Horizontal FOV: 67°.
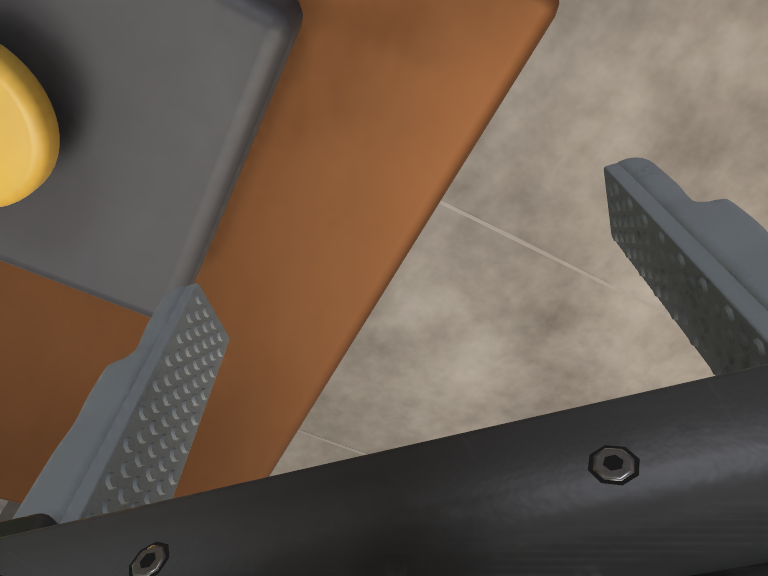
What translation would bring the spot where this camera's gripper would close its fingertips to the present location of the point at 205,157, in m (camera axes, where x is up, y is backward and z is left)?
(0.040, -0.058, 0.069)

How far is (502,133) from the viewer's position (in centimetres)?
106.9

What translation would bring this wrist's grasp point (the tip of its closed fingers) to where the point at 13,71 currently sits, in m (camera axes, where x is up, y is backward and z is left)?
(0.055, -0.016, 0.111)

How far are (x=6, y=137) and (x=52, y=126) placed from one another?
0.043ft

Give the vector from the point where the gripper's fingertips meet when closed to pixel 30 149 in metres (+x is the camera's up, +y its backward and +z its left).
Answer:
(0.035, -0.025, 0.112)

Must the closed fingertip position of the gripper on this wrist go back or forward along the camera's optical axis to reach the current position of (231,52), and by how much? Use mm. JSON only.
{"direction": "forward", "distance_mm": 39}

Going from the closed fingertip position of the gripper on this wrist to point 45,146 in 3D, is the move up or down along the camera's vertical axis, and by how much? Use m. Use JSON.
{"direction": "up", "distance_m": 0.036}

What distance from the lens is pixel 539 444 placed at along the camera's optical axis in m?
0.061

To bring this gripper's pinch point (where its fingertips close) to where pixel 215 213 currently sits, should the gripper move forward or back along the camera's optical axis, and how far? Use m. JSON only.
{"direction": "forward", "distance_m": 0.074}

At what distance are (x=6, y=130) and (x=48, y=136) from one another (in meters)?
0.011

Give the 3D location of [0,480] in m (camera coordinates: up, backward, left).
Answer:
(-0.123, -0.373, 0.245)

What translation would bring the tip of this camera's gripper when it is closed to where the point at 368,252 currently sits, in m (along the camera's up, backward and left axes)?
(0.010, -0.134, 0.012)

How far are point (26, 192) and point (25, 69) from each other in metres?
0.038

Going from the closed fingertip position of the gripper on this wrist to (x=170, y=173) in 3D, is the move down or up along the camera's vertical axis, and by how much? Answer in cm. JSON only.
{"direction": "up", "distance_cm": 3.4}

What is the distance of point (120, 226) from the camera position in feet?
0.738

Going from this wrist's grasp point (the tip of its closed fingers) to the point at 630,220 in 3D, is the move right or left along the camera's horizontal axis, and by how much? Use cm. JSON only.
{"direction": "right", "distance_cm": 4.9}

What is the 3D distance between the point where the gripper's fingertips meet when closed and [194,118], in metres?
0.101

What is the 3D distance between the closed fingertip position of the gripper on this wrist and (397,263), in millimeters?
141

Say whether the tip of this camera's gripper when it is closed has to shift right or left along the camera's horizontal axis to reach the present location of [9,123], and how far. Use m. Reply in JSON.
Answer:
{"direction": "left", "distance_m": 0.116}

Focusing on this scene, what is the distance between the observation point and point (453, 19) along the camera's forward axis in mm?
231
